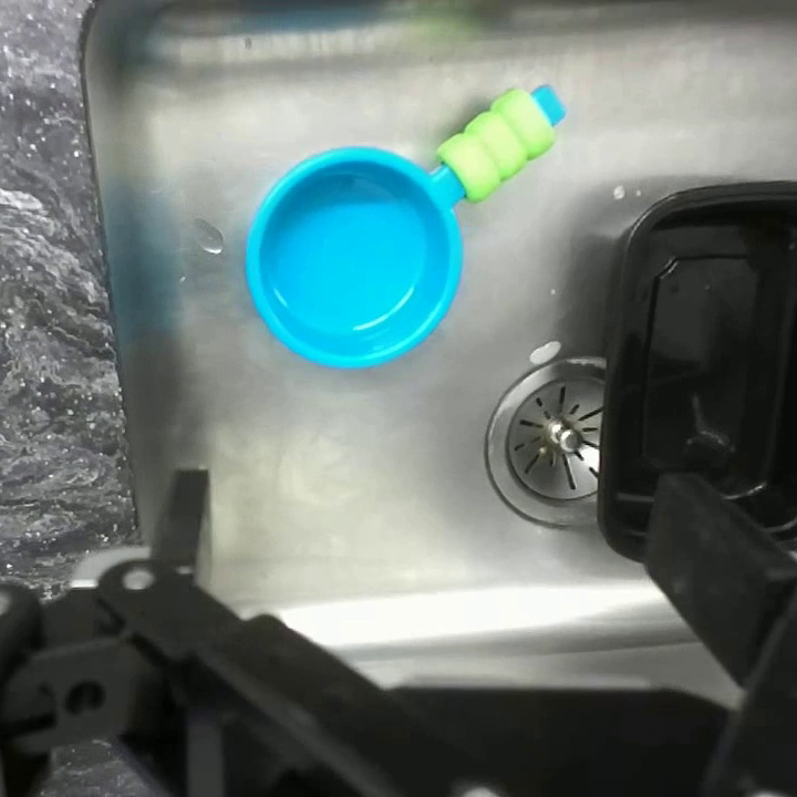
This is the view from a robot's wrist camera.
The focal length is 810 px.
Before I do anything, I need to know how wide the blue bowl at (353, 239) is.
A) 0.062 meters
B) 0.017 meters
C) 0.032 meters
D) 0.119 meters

D

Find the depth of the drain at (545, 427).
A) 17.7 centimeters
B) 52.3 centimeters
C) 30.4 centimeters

B

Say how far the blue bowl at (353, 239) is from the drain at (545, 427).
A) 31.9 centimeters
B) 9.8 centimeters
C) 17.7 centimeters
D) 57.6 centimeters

C

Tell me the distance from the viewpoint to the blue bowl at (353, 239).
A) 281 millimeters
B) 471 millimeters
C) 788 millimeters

B

